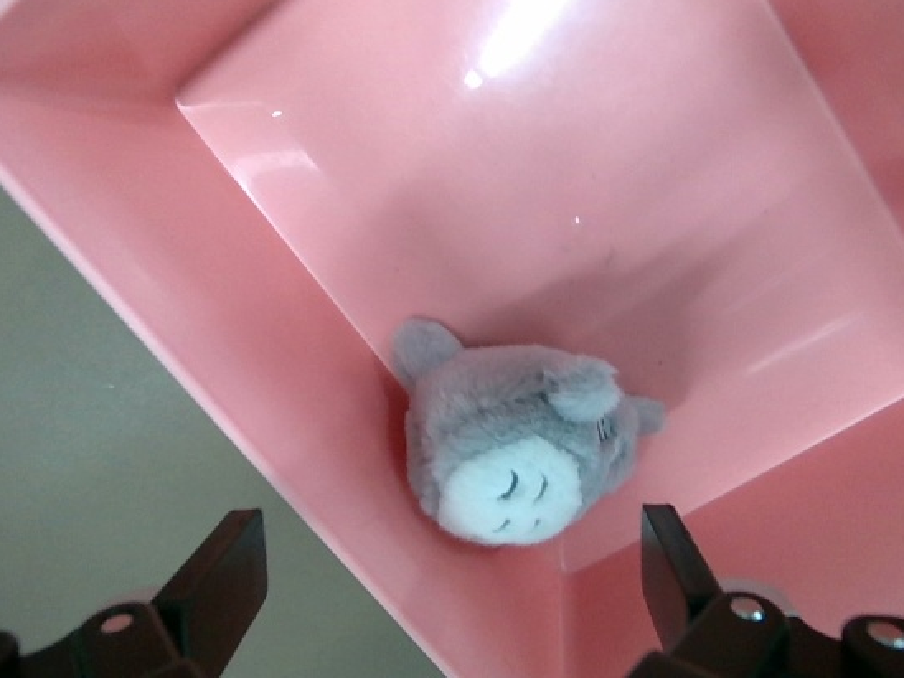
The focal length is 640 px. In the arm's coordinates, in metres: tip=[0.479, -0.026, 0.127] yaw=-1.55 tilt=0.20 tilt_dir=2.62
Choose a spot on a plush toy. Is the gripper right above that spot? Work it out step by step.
Plush toy: at (522, 431)
Spot straight below the gripper: (482, 399)
Gap right in the picture ≈ 0.015 m
Gap up in the picture ≈ -0.008 m
Picture right, in the arm's axes = (cos(yaw), sin(yaw)) = (cos(-1.55), sin(-1.55)) = (0.021, -1.000)
Picture up, in the arm's axes = (-sin(yaw), cos(yaw)) = (1.000, 0.021)
Move = gap right · picture right + gap up · picture up = 0.015 · (0.021, -1.000) + (-0.008) · (1.000, 0.021) = (-0.008, -0.015) m
Target = tip + move = (0.479, -0.026) + (-0.008, -0.015) = (0.471, -0.041) m
Distance to move = √((-0.008)² + (-0.015)²) = 0.017 m
Lined up (within 0.02 m)? 0.017 < 0.02, so yes
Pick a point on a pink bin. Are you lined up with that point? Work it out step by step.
Pink bin: at (687, 134)
Spot straight below the gripper: (482, 399)
Gap right in the picture ≈ 0.078 m
Gap up in the picture ≈ 0.087 m
Picture right, in the arm's axes = (cos(yaw), sin(yaw)) = (cos(-1.55), sin(-1.55)) = (0.021, -1.000)
Picture up, in the arm's axes = (-sin(yaw), cos(yaw)) = (1.000, 0.021)
Move = gap right · picture right + gap up · picture up = 0.078 · (0.021, -1.000) + 0.087 · (1.000, 0.021) = (0.089, -0.076) m
Target = tip + move = (0.479, -0.026) + (0.089, -0.076) = (0.568, -0.102) m
Distance to move = √(0.089² + (-0.076)²) = 0.117 m
Lined up (within 0.02 m)? 0.117 ≥ 0.02, so no
